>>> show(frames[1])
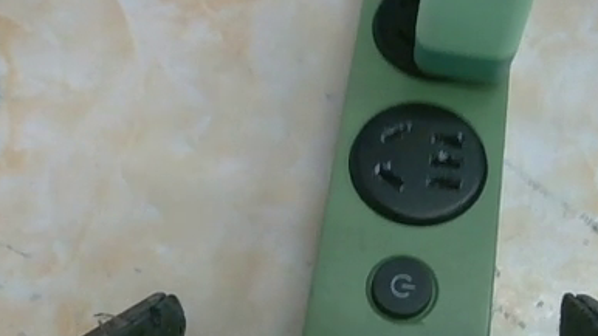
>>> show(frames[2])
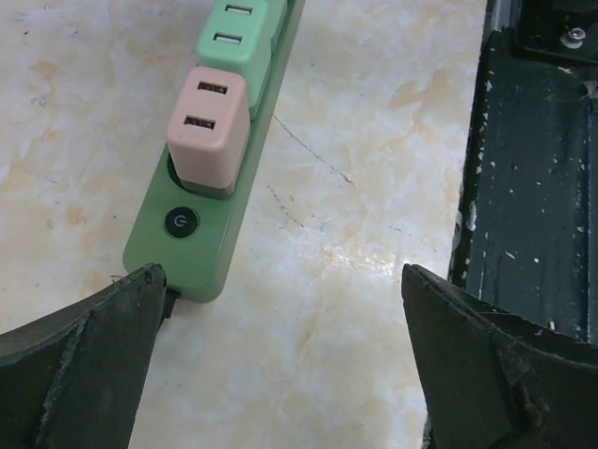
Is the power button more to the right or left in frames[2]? left
